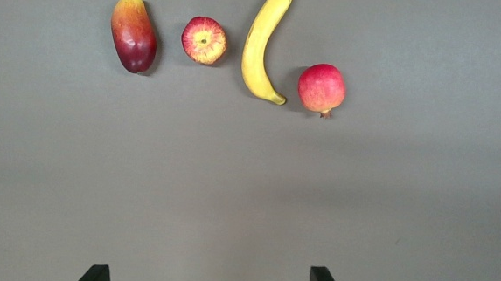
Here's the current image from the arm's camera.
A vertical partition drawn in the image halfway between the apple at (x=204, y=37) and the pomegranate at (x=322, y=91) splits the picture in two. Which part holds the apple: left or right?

left

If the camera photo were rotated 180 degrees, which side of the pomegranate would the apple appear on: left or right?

right

